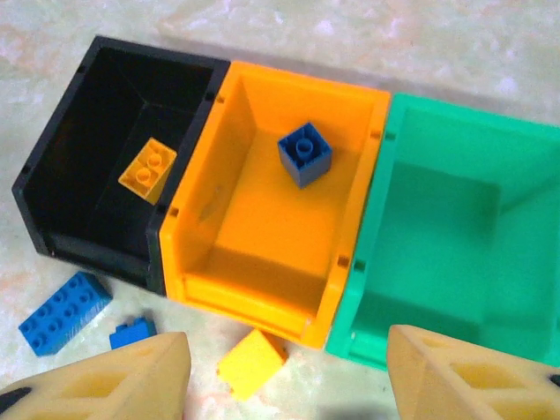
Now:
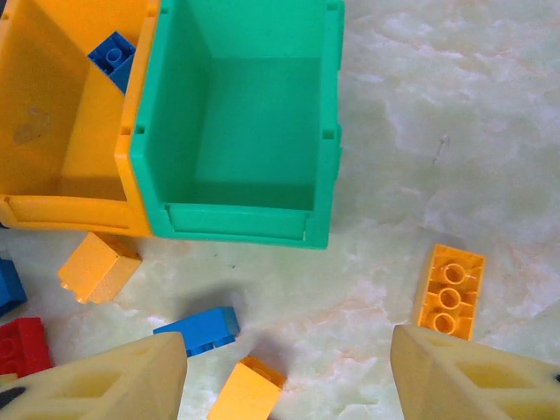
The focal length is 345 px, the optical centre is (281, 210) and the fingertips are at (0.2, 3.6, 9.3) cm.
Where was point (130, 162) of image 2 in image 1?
[342, 295]
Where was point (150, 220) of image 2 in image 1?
[329, 340]
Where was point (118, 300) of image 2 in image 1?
[259, 393]
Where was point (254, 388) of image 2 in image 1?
out of view
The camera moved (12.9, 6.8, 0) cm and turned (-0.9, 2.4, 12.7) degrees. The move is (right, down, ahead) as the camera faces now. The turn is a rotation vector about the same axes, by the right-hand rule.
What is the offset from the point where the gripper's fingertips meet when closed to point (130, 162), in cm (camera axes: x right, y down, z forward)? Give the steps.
In image 1: (342, 295)
Lens distortion: small
With the camera's turn undone = (342, 295) rotated by (0.9, -2.4, -12.7) degrees = (343, 275)
Disparity in x = 343 - 130 = 213 px
Pixels from centre = 343 - 281 = 62 px
Depth = (focal length * move right - pixels from centre * move ahead) / disparity = (345 * 12.9 - 62 * 0) / 213 = (4450.5 - 0) / 213 = 4450.5 / 213 = 20.9 cm
Right of the camera = (x - centre x) * depth / focal length = (130 - 281) * 20.9 / 345 = -9.1 cm
Down from the camera = (y - centre y) * depth / focal length = (162 - 210) * 20.9 / 345 = -2.9 cm
From the fingertips = (right, down, depth) - fingertips = (-9.1, -2.9, 20.9) - (0.2, 3.6, 9.3) = (-9.3, -6.5, 11.6) cm
Between the fingers? no
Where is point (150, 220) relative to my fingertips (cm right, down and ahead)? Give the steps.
In image 1: (329, 340)
Lens distortion: small
With the camera's turn undone = (329, 340) rotated by (0.9, -2.4, -12.7) degrees = (341, 321)
Disparity in x = 341 - 150 = 191 px
Pixels from centre = 341 - 281 = 60 px
Depth = (focal length * move right - pixels from centre * move ahead) / disparity = (345 * 12.9 - 60 * 0) / 191 = (4450.5 - 0) / 191 = 4450.5 / 191 = 23.3 cm
Right of the camera = (x - centre x) * depth / focal length = (150 - 281) * 23.3 / 345 = -8.8 cm
Down from the camera = (y - centre y) * depth / focal length = (220 - 210) * 23.3 / 345 = 0.7 cm
From the fingertips = (right, down, depth) - fingertips = (-8.8, 0.7, 23.3) - (0.2, 3.6, 9.3) = (-9.0, -2.9, 14.0) cm
Between the fingers? no
